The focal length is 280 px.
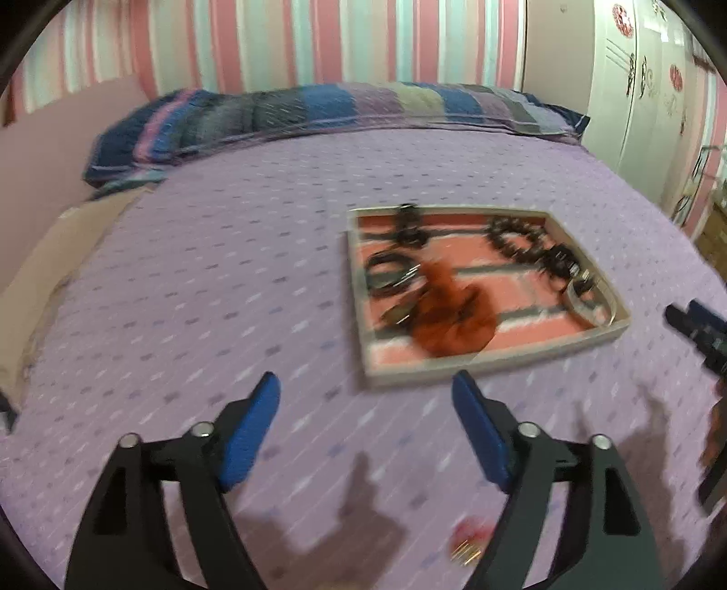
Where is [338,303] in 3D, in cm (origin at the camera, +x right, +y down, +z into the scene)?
(-2.8, 0.6, 29.9)

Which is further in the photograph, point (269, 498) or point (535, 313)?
point (535, 313)

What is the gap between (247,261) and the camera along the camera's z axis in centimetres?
35.5

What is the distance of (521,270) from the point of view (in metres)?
0.327

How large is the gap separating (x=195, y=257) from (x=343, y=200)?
25.9cm

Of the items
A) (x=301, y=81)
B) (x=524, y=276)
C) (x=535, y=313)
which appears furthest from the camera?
(x=301, y=81)

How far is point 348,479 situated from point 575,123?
1.604m

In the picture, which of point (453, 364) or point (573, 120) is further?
point (573, 120)

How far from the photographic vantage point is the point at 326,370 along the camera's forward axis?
0.244 m

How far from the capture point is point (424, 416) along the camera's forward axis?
21.1cm

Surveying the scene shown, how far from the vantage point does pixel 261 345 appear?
0.262m

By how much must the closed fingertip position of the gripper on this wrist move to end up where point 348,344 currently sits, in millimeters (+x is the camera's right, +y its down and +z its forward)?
(-15, 10, 133)

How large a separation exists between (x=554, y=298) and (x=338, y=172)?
46.8cm

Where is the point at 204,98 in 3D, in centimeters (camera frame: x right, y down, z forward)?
(-77.4, -97.1, 93.3)

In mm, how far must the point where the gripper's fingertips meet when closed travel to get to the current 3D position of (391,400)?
107

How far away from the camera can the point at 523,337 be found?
259mm

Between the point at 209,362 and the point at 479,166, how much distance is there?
0.664m

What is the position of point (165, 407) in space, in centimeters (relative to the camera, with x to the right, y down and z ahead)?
(-19.3, 10.6, 20.5)

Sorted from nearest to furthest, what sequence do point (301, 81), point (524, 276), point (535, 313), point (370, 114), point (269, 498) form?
1. point (269, 498)
2. point (535, 313)
3. point (524, 276)
4. point (370, 114)
5. point (301, 81)

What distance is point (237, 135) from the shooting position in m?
0.752

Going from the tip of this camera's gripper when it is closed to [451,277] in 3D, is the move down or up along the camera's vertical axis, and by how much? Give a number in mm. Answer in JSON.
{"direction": "up", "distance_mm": 53}

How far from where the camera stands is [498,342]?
0.256 m

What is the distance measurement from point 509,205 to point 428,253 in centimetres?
23.6

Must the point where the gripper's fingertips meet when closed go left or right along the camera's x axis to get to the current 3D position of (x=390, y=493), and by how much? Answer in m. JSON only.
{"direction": "right", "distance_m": 0.019}

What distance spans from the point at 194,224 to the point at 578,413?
2.044 ft

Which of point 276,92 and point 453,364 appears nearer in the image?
point 453,364

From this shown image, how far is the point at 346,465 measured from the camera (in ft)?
0.601
